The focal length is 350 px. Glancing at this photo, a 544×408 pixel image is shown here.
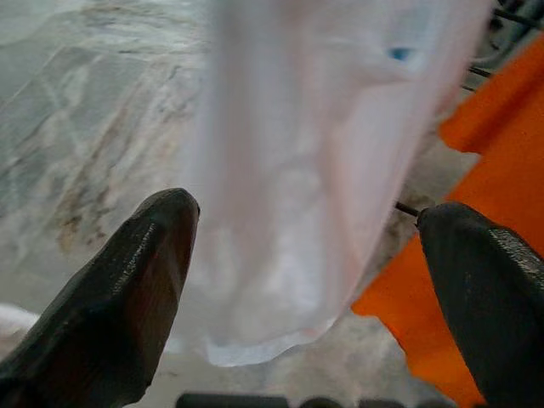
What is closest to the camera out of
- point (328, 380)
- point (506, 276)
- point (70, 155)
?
point (506, 276)

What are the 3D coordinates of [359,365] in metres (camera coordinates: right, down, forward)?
(0.169, 0.323, 0.685)

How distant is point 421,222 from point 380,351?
692mm

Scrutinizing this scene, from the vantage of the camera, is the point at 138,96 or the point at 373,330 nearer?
the point at 373,330

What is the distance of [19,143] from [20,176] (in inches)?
4.29

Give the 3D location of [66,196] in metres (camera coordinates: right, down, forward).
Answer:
(-0.504, -0.015, 0.824)

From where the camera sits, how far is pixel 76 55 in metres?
1.087

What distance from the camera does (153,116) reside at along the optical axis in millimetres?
982

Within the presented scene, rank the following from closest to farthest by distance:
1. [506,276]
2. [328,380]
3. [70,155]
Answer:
[506,276] → [328,380] → [70,155]

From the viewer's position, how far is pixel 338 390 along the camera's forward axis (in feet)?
2.153

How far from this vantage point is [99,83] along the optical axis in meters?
1.029

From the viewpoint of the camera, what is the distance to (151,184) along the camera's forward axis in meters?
0.862

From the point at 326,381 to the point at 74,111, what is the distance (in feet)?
3.094

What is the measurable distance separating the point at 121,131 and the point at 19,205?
30.5 centimetres

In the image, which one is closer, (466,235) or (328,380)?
(466,235)

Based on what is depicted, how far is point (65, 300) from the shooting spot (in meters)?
0.057

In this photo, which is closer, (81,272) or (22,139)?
(81,272)

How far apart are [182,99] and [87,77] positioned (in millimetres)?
301

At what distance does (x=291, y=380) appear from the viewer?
0.655 m

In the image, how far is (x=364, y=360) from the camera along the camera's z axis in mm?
690

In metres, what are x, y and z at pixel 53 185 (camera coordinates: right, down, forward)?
(-0.543, -0.043, 0.836)

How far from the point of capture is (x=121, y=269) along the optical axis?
0.201ft

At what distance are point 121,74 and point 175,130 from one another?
0.297 metres
